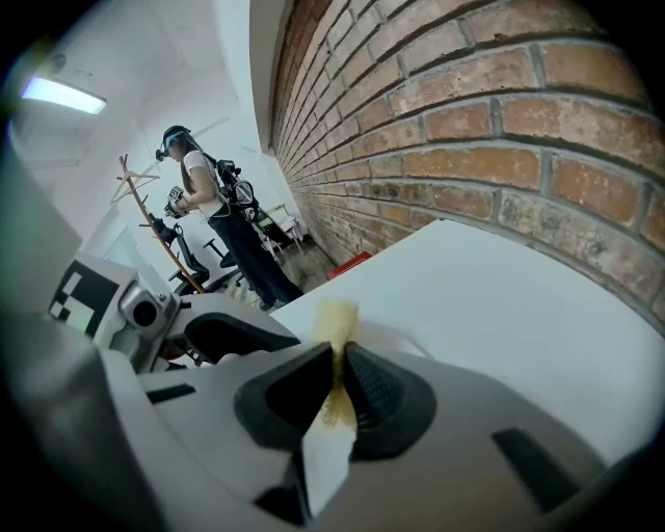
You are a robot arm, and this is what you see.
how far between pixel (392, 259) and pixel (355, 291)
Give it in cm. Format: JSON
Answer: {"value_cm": 7.2}
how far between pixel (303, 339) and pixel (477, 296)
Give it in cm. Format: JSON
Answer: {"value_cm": 18.2}
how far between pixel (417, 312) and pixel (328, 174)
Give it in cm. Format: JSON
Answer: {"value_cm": 67.3}
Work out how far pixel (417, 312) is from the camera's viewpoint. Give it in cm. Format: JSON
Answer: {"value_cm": 13.8}
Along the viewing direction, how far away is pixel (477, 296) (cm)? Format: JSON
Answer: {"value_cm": 12.3}
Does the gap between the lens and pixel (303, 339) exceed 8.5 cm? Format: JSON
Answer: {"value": true}
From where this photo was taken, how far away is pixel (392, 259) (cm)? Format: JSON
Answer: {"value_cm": 21.2}
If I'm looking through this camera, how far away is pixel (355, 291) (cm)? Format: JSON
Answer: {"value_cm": 18.6}
